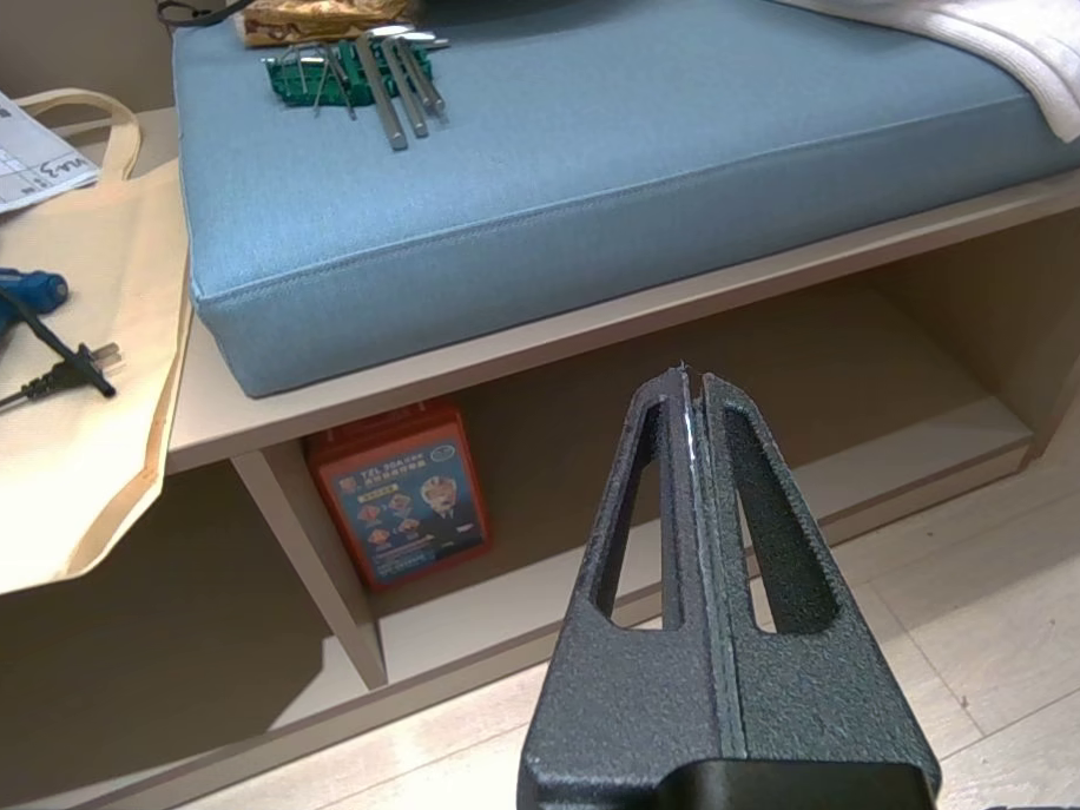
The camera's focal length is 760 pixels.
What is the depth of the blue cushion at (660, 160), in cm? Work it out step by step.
Actual size ≈ 61.8 cm
Endpoints: (188, 217), (1040, 115)
Size in the image = √((1040 - 188)² + (217 - 115)²) = 858 px
Depth = focal length · actual size / size in the image = 760 · 61.8 / 858 = 54.7 cm
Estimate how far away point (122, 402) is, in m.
0.48
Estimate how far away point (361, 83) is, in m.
0.54
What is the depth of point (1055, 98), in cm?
57.5
